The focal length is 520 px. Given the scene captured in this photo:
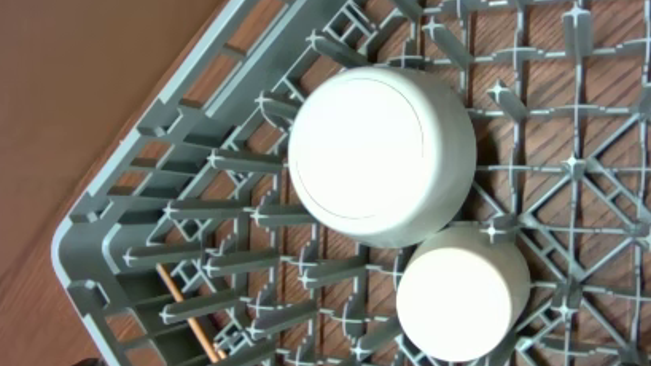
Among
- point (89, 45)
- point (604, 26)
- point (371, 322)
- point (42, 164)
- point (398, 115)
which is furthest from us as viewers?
point (42, 164)

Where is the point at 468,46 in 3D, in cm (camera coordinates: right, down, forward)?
(10.1, -9.5, 35.8)

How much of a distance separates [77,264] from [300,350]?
0.620 ft

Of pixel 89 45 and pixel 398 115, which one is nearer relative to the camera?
pixel 398 115

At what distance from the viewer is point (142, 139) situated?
378mm

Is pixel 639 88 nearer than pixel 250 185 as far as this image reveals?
Yes

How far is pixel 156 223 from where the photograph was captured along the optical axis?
472 millimetres

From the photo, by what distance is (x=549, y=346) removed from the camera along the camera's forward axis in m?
0.317

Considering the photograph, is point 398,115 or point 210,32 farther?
point 210,32

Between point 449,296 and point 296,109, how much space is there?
178 millimetres

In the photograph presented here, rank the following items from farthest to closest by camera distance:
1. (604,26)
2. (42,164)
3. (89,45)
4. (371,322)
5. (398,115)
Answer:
(42,164), (89,45), (371,322), (604,26), (398,115)

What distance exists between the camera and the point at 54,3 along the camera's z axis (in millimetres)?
380

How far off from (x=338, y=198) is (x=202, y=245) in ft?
0.625

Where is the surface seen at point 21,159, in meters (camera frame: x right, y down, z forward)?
(-0.271, -0.020, 0.478)

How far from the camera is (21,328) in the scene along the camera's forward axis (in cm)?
58.4

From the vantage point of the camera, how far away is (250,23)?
1.211 feet

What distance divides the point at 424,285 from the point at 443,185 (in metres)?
0.060

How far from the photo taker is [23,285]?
58.5cm

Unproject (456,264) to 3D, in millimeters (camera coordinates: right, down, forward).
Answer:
(65, 41, 252)

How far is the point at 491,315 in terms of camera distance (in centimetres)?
24.4

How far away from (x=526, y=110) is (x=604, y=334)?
0.489ft

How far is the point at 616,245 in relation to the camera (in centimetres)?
30.4

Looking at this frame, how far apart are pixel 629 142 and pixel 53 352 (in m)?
0.576
